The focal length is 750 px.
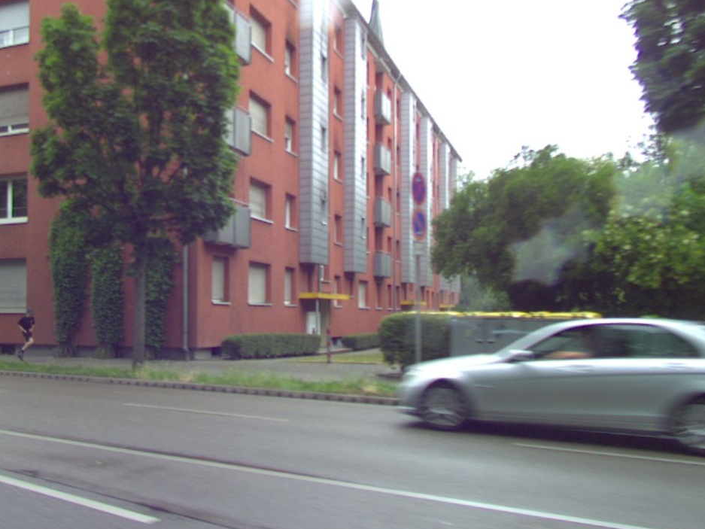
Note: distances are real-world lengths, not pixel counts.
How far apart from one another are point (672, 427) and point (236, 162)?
40.3 ft

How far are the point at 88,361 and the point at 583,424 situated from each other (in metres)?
15.2

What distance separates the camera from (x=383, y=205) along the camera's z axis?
40461 mm

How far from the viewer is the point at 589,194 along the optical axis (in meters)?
22.8

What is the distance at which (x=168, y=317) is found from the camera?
2045 cm

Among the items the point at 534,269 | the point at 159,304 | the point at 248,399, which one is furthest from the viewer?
the point at 534,269

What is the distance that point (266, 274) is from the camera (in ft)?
84.4

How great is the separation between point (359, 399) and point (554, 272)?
13582 millimetres

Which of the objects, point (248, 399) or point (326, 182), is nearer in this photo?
point (248, 399)

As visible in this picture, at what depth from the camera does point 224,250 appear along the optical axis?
2202 cm

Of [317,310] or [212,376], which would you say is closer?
[212,376]

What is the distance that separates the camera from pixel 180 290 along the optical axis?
66.8ft

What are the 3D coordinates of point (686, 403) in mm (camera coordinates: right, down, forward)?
(3368, 1406, 8429)

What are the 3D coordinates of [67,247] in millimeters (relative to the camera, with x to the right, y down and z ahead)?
(-8380, -495, 21168)

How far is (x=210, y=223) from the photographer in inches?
668

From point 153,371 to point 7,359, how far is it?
4665mm

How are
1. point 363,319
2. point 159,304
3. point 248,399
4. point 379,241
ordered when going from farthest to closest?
point 379,241 → point 363,319 → point 159,304 → point 248,399

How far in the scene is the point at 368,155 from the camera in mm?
39372

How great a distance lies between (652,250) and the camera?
21.0 metres

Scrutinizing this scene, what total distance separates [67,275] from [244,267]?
18.1ft

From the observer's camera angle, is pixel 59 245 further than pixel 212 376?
Yes

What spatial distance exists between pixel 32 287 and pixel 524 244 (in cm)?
1567

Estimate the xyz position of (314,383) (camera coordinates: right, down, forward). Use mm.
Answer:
(-732, 2153, 13995)
